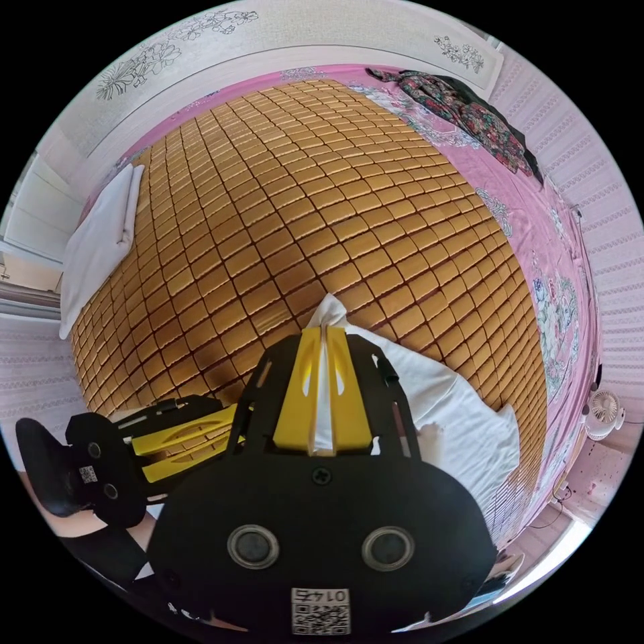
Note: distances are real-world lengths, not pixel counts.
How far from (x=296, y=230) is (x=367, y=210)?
96 millimetres

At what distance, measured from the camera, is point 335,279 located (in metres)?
0.205

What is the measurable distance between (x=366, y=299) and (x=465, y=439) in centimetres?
25.7

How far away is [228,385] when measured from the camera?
0.195m

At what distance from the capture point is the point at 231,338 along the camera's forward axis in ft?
0.651

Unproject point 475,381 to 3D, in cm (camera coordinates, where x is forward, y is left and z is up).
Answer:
(21.0, -21.6, -7.3)

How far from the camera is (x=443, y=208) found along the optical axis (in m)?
0.216

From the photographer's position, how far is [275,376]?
3.20 inches

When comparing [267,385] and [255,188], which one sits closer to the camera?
[267,385]

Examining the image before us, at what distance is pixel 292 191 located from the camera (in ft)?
0.680

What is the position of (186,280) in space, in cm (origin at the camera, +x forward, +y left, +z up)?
(20.0, 17.6, 6.3)

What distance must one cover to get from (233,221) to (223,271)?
6.9 centimetres

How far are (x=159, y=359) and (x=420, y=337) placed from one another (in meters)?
0.335

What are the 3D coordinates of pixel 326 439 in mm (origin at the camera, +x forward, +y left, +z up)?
(191, -3, -123)

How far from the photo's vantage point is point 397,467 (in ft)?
0.148

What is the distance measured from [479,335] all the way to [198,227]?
417 mm

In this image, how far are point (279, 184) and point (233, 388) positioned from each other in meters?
0.267

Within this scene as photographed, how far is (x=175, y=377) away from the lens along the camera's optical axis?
19.3cm

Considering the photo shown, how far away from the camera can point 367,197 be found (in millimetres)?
212

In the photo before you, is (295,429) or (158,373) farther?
(158,373)

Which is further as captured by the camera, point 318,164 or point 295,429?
point 318,164
